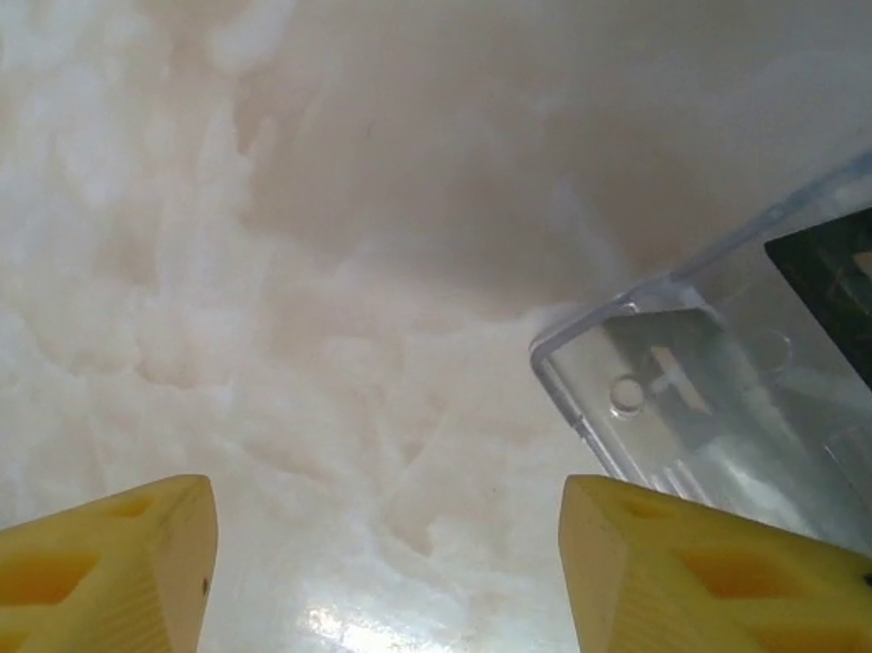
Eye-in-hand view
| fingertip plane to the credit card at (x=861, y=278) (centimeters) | 3 |
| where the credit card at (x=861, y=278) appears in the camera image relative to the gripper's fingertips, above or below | above |
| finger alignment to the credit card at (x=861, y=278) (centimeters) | right by 8, then up by 2 |
